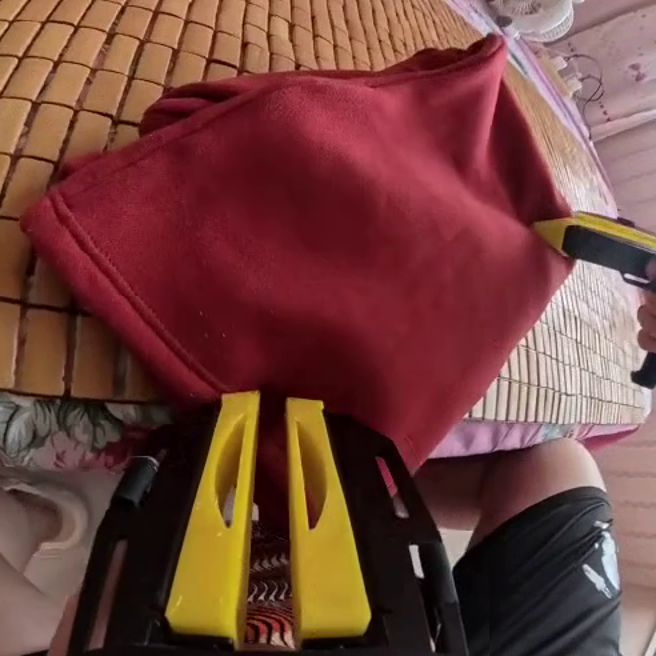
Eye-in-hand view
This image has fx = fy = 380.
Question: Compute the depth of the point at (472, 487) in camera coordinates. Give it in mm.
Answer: roughly 495 mm

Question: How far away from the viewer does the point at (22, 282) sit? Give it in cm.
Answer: roughly 14.2 cm

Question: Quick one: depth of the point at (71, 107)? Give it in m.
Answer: roughly 0.173 m

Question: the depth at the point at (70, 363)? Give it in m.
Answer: roughly 0.150 m

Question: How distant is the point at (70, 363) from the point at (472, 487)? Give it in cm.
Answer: roughly 52.6 cm

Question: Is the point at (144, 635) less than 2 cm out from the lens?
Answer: no

